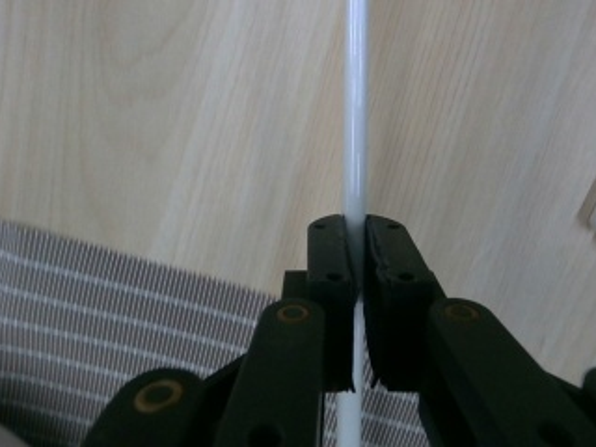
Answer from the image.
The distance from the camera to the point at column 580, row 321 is 146 millimetres.
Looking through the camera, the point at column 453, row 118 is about 139 millimetres away.
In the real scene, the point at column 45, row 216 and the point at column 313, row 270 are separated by 129 millimetres, point to point.
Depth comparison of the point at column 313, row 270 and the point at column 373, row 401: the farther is the point at column 373, row 401.
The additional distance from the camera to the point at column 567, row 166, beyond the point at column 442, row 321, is 71 millimetres.
